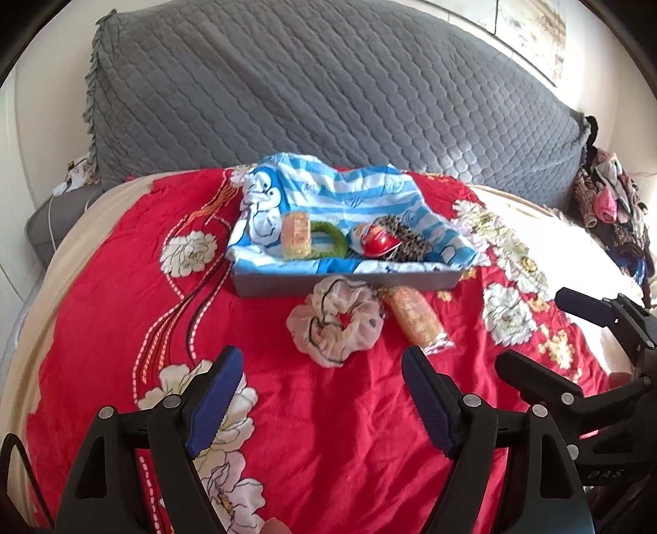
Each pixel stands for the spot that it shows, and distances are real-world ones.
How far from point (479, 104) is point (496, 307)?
72.5cm

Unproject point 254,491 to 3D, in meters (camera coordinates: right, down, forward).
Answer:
(-0.057, 0.171, 0.149)

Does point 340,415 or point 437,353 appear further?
point 437,353

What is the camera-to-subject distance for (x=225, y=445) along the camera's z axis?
0.178m

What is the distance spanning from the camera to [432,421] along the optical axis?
76mm

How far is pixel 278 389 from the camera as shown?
225 mm

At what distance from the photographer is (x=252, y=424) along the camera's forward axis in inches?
7.69

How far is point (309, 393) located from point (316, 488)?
0.307 feet

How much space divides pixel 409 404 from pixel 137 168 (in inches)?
32.08

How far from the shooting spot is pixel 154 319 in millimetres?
246

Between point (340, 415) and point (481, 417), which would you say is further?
point (340, 415)

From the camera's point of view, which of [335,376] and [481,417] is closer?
[481,417]

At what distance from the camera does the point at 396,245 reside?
33.3cm

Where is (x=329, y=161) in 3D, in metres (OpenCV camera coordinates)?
(0.013, -0.329, 0.643)

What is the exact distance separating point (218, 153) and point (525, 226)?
0.878 meters

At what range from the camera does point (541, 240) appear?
1.688ft

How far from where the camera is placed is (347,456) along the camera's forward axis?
0.179m
